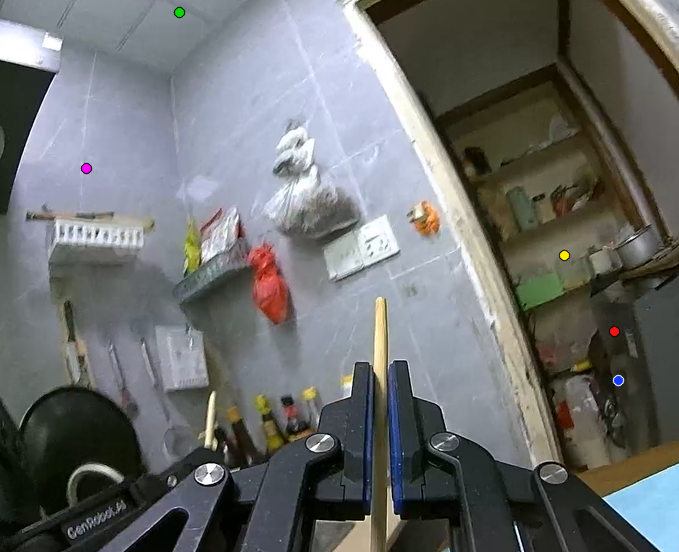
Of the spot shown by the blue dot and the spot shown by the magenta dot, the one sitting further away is the spot shown by the blue dot.
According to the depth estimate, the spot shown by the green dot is 94.5 cm from the camera.
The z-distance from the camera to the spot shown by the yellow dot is 168.9 cm.
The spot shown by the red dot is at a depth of 98.6 cm.
